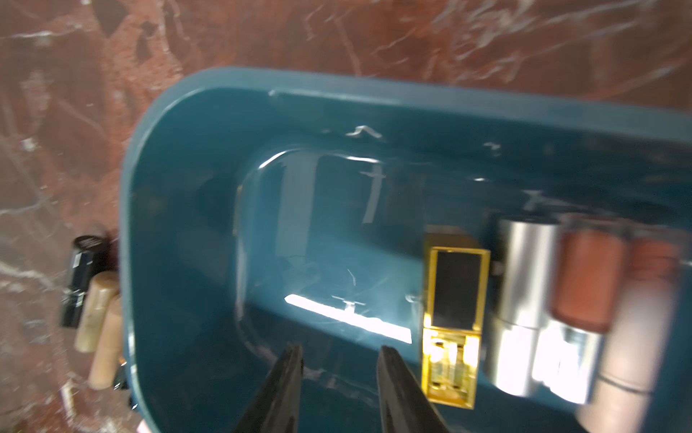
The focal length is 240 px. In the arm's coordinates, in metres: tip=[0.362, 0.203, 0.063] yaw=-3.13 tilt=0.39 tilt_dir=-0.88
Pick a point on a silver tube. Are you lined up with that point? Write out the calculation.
Silver tube: at (524, 269)
Where the gripper would land: (361, 294)
Offset right in the image ≈ 0.072 m
Offset up in the image ≈ 0.028 m
Image right, in the arm's axes = (cos(yaw), sin(yaw)) = (cos(-3.13), sin(-3.13)) = (-1.000, -0.012)
Image up, in the arm's axes = (-sin(yaw), cos(yaw)) = (0.012, -1.000)
Move = offset right × image right + offset up × image up = 0.072 × (-1.000, -0.012) + 0.028 × (0.012, -1.000) = (-0.072, -0.029) m
Goal = tip + move = (0.362, 0.203) + (-0.072, -0.029) = (0.290, 0.174) m
Distance to move = √((-0.072)² + (-0.029)²) = 0.078 m
Lined up (within 0.02 m)? 0.078 ≥ 0.02, so no
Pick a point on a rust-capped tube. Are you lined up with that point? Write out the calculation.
Rust-capped tube: at (588, 280)
Where the gripper would land: (361, 294)
Offset right in the image ≈ 0.096 m
Offset up in the image ≈ 0.026 m
Image right, in the arm's axes = (cos(yaw), sin(yaw)) = (cos(-3.13), sin(-3.13)) = (-1.000, -0.012)
Image up, in the arm's axes = (-sin(yaw), cos(yaw)) = (0.012, -1.000)
Move = offset right × image right + offset up × image up = 0.096 × (-1.000, -0.012) + 0.026 × (0.012, -1.000) = (-0.096, -0.027) m
Goal = tip + move = (0.362, 0.203) + (-0.096, -0.027) = (0.266, 0.176) m
Distance to move = √((-0.096)² + (-0.027)²) = 0.100 m
Lined up (within 0.02 m)? 0.100 ≥ 0.02, so no
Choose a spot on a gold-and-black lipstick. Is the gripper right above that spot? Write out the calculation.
Gold-and-black lipstick: at (453, 318)
Where the gripper would land: (361, 294)
Offset right in the image ≈ 0.046 m
Offset up in the image ≈ 0.004 m
Image right, in the arm's axes = (cos(yaw), sin(yaw)) = (cos(-3.13), sin(-3.13)) = (-1.000, -0.012)
Image up, in the arm's axes = (-sin(yaw), cos(yaw)) = (0.012, -1.000)
Move = offset right × image right + offset up × image up = 0.046 × (-1.000, -0.012) + 0.004 × (0.012, -1.000) = (-0.046, -0.005) m
Goal = tip + move = (0.362, 0.203) + (-0.046, -0.005) = (0.316, 0.198) m
Distance to move = √((-0.046)² + (-0.005)²) = 0.046 m
Lined up (within 0.02 m)? 0.046 ≥ 0.02, so no
